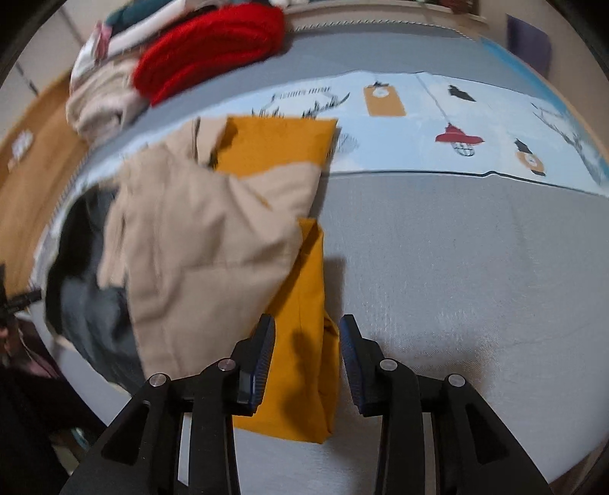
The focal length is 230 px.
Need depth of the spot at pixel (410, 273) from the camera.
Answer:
197 millimetres
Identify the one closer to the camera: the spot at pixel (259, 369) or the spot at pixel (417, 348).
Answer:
the spot at pixel (259, 369)
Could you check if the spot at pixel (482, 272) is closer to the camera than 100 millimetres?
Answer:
no
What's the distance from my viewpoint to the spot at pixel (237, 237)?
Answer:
189 millimetres
